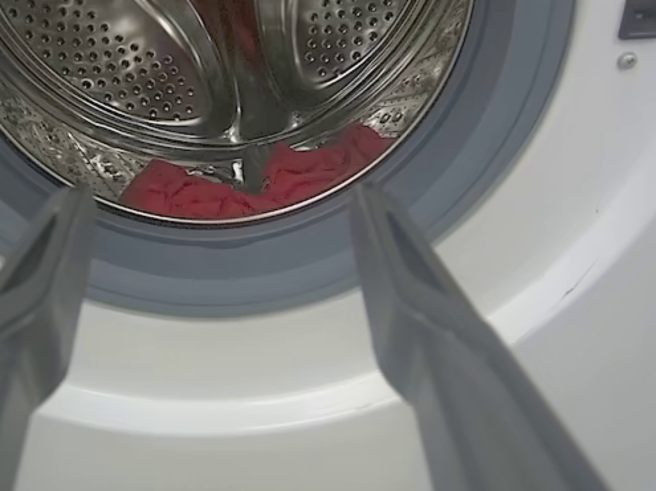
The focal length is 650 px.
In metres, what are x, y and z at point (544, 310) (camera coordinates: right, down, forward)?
(0.125, 0.037, 0.415)

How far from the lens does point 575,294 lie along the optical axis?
0.41 m

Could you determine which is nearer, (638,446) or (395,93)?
(638,446)

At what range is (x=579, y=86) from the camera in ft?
1.15

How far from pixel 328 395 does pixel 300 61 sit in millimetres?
415

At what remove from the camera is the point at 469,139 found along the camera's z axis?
0.36 metres

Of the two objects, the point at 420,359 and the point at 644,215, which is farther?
the point at 644,215

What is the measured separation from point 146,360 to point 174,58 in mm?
397

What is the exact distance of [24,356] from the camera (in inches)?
3.16

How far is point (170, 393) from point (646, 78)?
0.33 meters

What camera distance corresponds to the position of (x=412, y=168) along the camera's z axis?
408 millimetres

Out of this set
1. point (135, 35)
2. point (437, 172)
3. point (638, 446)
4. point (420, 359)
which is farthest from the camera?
point (135, 35)

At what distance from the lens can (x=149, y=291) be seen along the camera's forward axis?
0.39m

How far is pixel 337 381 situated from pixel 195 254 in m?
0.12

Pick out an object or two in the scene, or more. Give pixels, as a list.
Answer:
- clothes (289, 178)

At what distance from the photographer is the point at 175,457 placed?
44.4 centimetres

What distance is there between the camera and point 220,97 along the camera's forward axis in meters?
0.73

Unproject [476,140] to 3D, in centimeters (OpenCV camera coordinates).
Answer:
(7.7, -5.6, 35.8)
